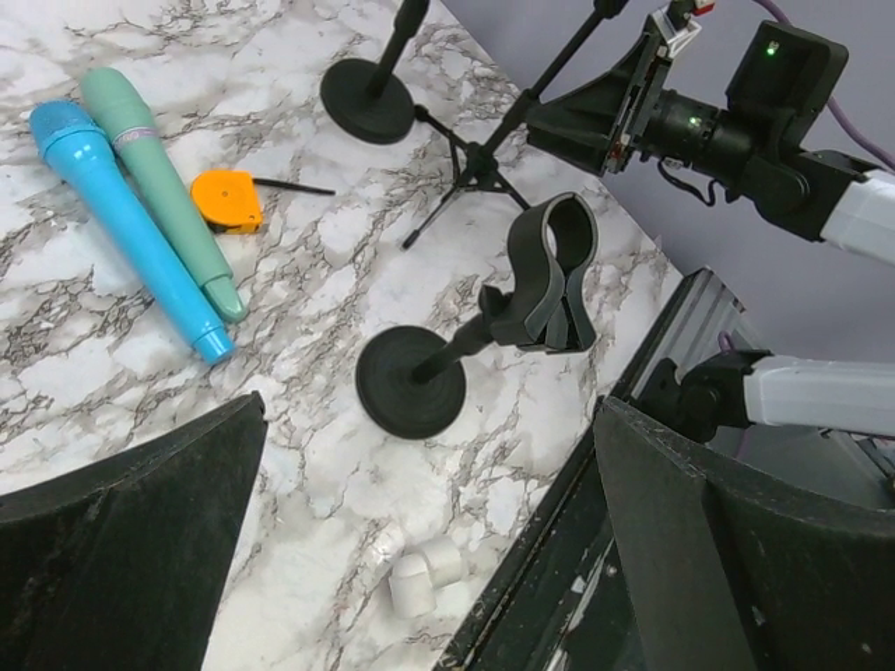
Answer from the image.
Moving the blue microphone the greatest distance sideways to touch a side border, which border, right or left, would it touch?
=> Right
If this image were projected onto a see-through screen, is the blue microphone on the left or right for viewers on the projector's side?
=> Left
